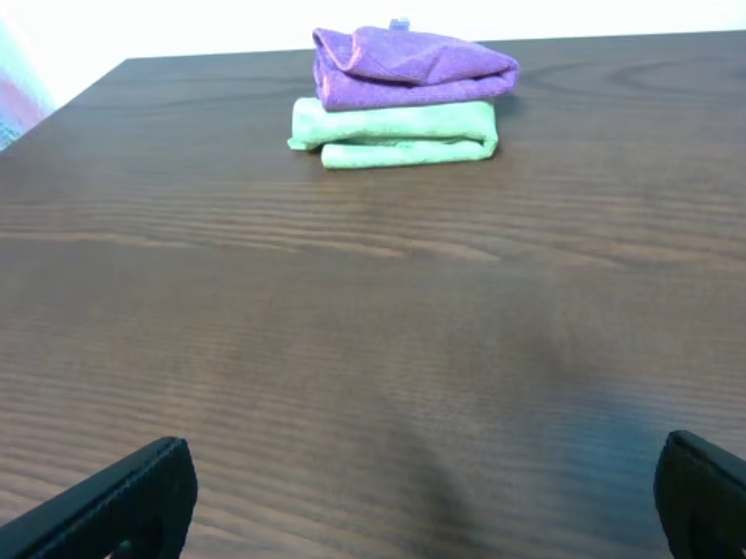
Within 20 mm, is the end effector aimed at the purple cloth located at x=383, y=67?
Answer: No
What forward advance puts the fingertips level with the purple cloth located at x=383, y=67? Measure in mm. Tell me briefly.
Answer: Looks like 326 mm.
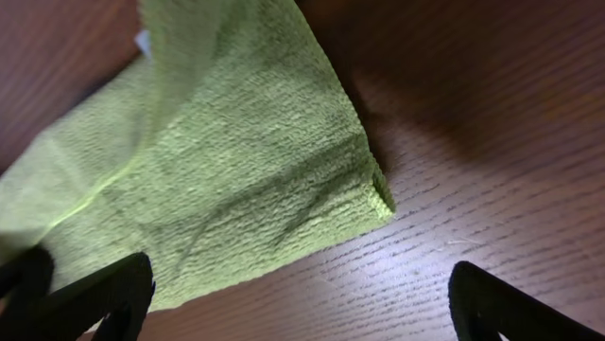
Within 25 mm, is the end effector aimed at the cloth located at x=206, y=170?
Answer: No
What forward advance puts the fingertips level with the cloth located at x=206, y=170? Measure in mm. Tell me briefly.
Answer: Looks like 66 mm.
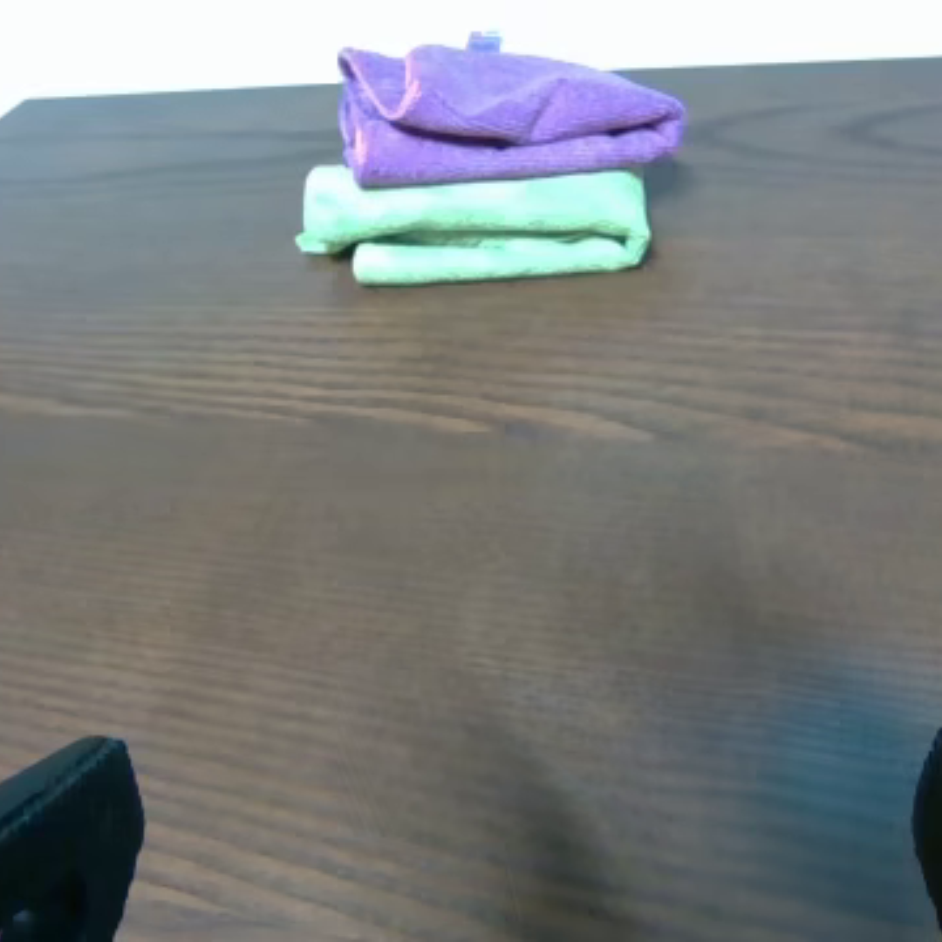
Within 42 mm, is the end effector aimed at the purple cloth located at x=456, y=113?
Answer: No
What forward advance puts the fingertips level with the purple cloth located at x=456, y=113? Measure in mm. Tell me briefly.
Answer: Looks like 326 mm.
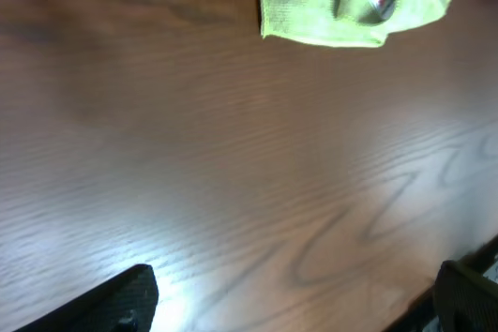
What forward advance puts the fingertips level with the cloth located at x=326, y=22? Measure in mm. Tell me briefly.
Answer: Looks like 188 mm.
